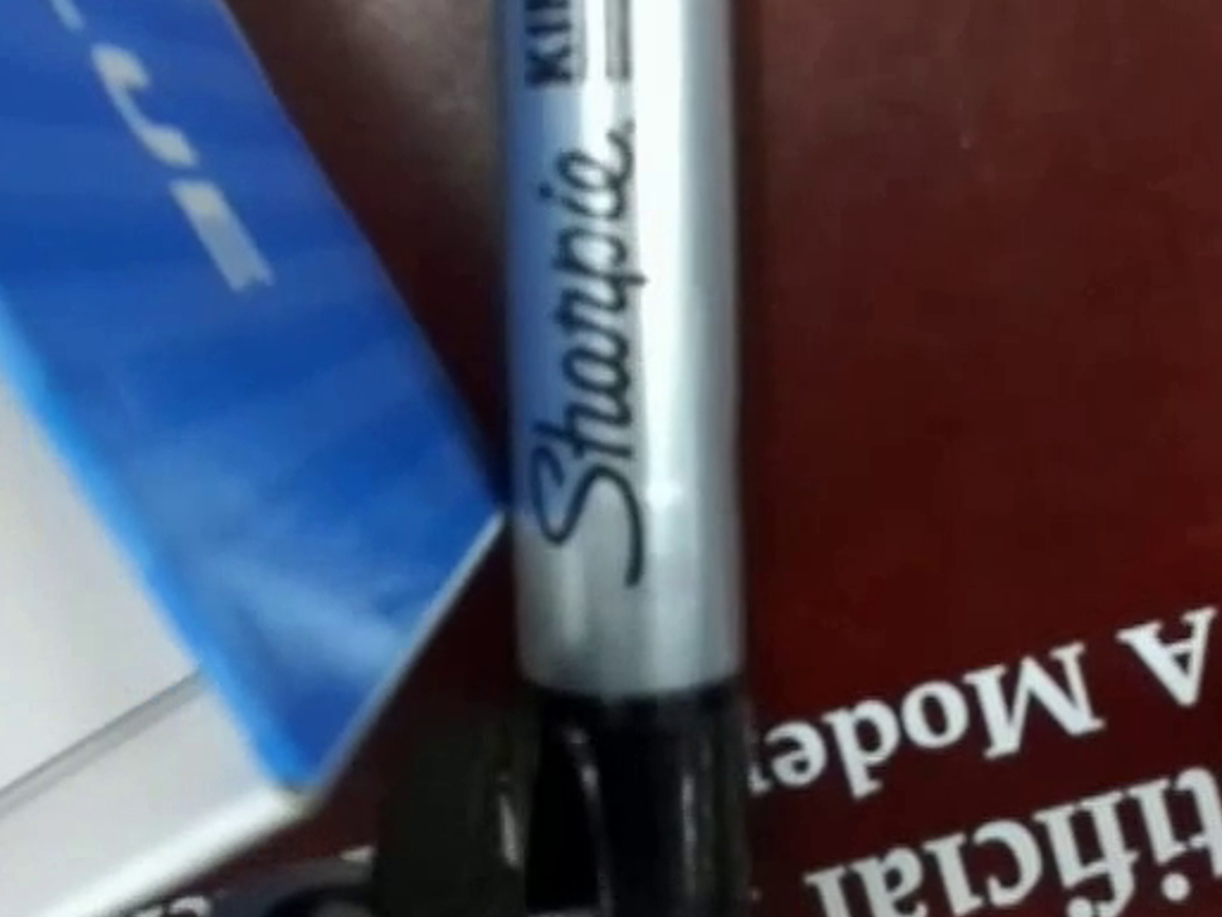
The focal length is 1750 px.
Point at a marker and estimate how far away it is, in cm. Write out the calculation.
Pixel: (622, 213)
Endpoints: (511, 384), (740, 378)
Apparent size = sqrt((740 - 511)^2 + (384 - 378)^2) = 229 px
Actual size: about 2.1 cm
Depth = focal length * actual size / apparent size = 1750 * 2.1 / 229 = 16.0 cm
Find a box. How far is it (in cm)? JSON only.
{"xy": [89, 165], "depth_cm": 10.7}
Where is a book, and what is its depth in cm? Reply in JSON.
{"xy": [1118, 239], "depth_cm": 16.6}
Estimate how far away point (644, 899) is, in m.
0.161
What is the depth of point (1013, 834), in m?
0.178
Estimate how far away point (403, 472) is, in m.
0.139
